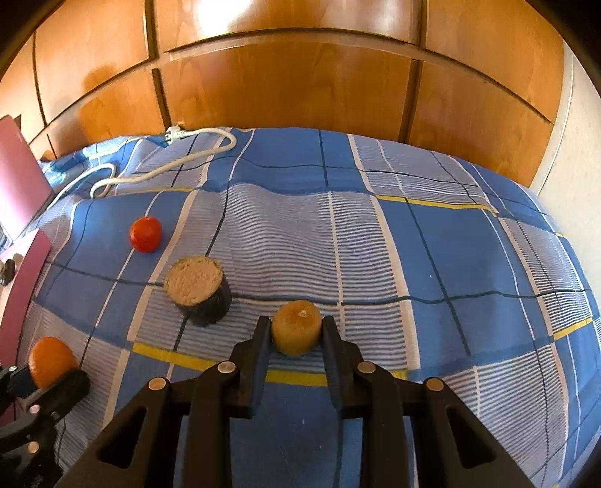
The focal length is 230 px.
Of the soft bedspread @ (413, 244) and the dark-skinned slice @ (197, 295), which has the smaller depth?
Should be the dark-skinned slice.
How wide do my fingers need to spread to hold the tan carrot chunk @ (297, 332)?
That'd be about 0.9 in.
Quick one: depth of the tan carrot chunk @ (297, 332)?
Close to 4.1 in.
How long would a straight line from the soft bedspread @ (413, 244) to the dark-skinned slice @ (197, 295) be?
6.0 in
